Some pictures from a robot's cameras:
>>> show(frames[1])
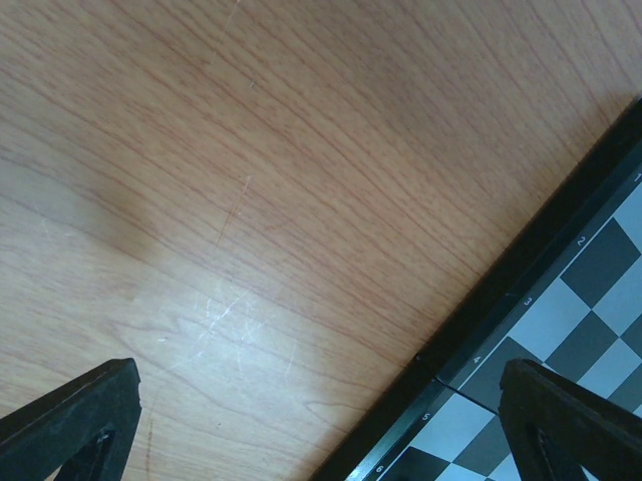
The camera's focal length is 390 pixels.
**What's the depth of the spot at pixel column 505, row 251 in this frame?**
approximately 16.8 centimetres

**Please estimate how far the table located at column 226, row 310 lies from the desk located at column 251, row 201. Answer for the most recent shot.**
approximately 4.1 centimetres

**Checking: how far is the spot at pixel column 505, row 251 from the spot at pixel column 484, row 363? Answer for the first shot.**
approximately 4.8 centimetres

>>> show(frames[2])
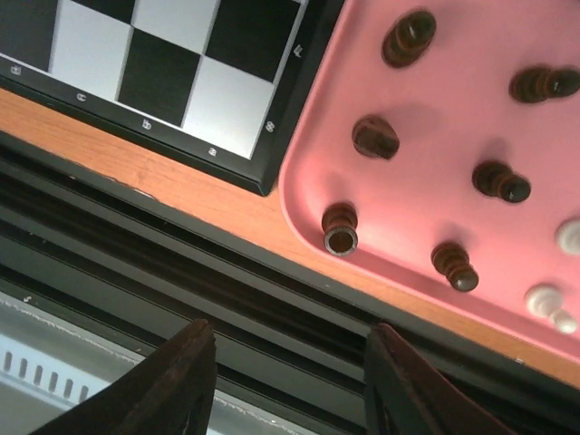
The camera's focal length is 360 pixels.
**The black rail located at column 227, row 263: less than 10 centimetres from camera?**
no

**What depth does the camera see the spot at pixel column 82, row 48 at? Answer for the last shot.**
approximately 15.0 centimetres

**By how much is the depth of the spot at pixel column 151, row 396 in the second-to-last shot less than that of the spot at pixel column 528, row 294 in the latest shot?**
2.7 centimetres

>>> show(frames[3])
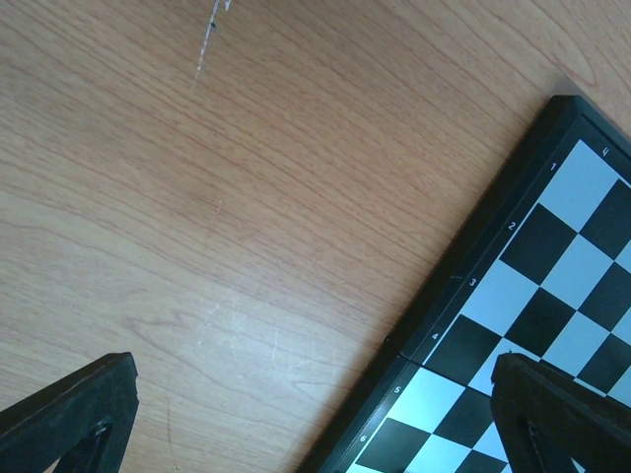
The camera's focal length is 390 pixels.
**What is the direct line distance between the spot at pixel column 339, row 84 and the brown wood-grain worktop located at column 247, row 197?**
approximately 6.0 centimetres

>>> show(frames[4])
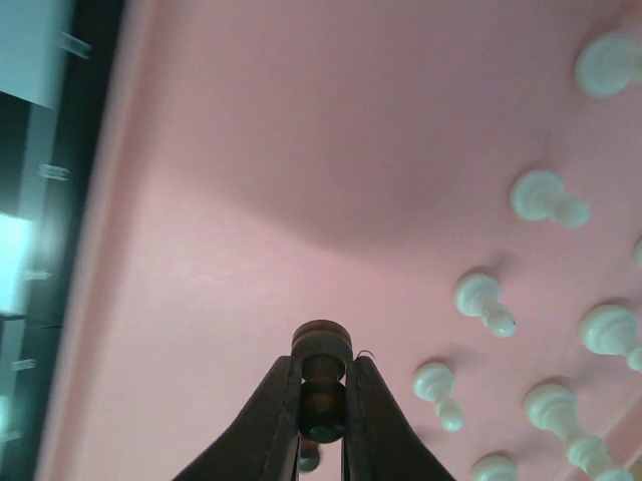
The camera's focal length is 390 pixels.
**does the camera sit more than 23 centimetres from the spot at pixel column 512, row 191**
no

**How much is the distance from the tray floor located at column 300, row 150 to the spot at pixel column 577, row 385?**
approximately 14.9 centimetres

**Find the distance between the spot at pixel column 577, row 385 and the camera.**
approximately 16.1 centimetres

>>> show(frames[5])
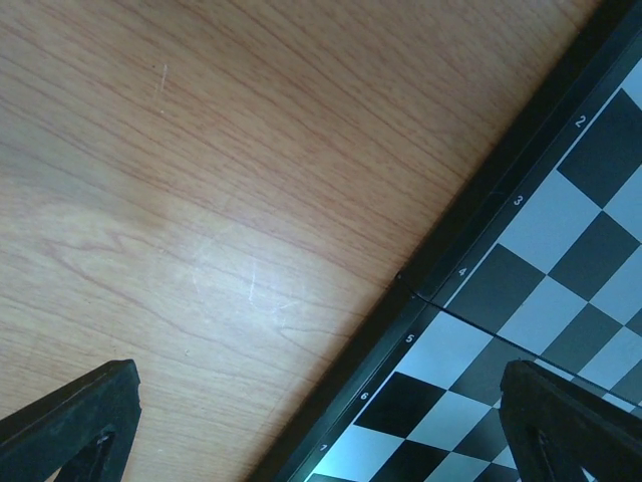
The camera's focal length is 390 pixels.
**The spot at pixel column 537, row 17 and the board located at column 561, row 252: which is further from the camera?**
the board located at column 561, row 252

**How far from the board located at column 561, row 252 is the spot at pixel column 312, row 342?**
approximately 10.6 centimetres

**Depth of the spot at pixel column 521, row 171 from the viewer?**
approximately 13.4 centimetres

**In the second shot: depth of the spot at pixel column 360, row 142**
approximately 12.6 centimetres

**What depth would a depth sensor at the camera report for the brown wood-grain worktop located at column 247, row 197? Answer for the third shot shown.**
approximately 16.4 centimetres

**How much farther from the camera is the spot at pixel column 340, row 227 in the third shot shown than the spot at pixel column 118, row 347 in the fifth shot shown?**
3.3 centimetres

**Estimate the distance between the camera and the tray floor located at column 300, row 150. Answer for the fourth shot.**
approximately 11.7 centimetres

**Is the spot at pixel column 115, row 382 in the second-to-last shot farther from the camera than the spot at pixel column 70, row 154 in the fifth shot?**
yes

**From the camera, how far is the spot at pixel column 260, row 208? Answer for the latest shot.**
approximately 13.4 centimetres

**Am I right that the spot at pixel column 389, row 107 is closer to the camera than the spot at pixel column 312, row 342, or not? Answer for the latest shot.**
yes

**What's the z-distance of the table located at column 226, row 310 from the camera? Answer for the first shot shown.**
approximately 13.9 centimetres

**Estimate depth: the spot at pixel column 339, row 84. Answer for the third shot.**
approximately 15.8 centimetres

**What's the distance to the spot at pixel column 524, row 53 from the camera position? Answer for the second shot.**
approximately 14.1 centimetres

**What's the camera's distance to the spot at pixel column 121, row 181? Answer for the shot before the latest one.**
approximately 10.9 centimetres

